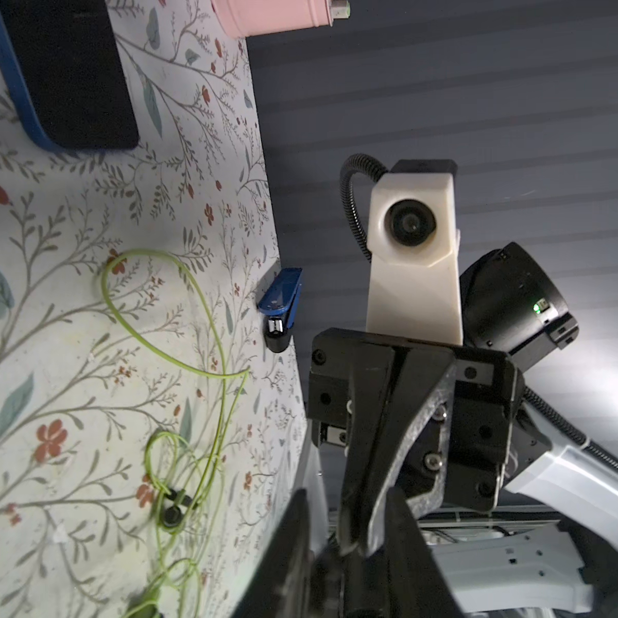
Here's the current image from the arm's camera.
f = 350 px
Input: Find: distance between gripper tips and the black phone.
Output: About 21.7 cm.
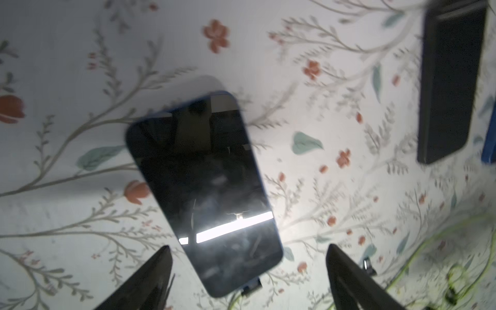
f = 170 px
Input: Find: distance between gripper tips and the black phone at (190, 149).
Output: About 7.2 cm.
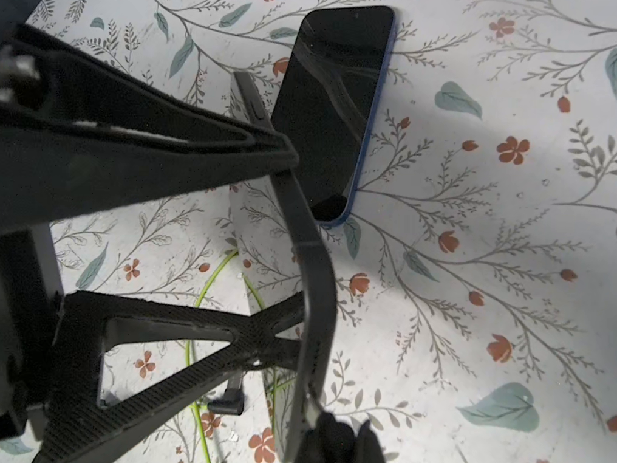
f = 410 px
Input: Find: distance between gripper tips and the black phone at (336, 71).
Output: About 22.6 cm.
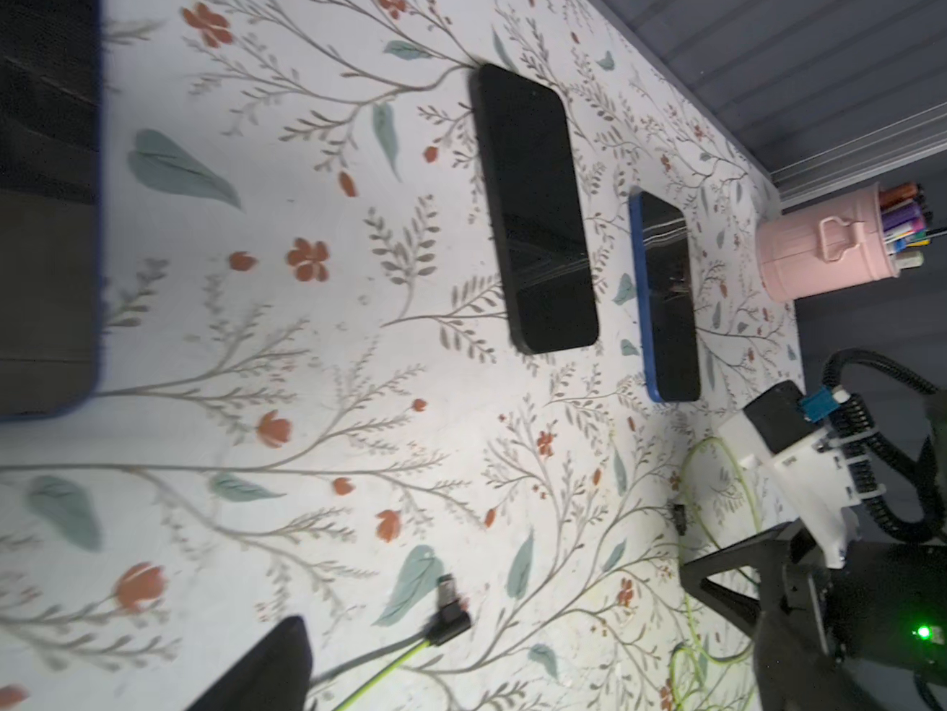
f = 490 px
Input: Find: distance between gripper tips and the small black plug at (450, 622).
Output: About 12.1 cm.
